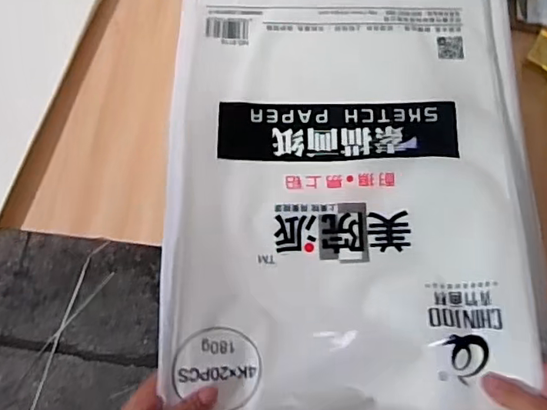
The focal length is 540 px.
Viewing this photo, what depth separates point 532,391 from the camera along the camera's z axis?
51.8cm

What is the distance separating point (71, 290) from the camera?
1.540 meters

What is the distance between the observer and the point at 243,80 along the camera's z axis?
64.9 centimetres

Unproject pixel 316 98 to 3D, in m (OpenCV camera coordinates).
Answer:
(0.055, -0.133, 0.648)

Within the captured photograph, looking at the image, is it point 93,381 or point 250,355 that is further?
point 93,381

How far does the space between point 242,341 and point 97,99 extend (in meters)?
0.403

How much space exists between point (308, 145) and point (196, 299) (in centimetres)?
21.4

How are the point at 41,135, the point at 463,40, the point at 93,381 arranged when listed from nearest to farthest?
the point at 463,40, the point at 41,135, the point at 93,381

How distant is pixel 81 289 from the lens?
1544 millimetres

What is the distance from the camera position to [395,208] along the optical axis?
2.014ft

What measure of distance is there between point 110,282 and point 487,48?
1210mm

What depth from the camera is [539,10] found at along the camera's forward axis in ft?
2.462

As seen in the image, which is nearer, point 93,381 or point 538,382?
point 538,382

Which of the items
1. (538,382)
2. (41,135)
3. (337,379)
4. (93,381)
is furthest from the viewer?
(93,381)

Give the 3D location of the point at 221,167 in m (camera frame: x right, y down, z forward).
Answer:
(-0.056, -0.046, 0.622)

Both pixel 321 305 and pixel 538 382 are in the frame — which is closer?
pixel 538 382

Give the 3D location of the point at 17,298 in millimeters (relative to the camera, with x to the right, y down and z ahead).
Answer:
(-673, 233, 1542)

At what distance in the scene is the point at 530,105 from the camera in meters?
0.743

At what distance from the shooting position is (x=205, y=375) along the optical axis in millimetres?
557

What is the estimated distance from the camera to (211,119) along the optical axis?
24.87 inches

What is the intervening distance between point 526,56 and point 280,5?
0.370 m

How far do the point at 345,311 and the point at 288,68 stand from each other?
0.295m

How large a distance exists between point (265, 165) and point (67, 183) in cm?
29.0
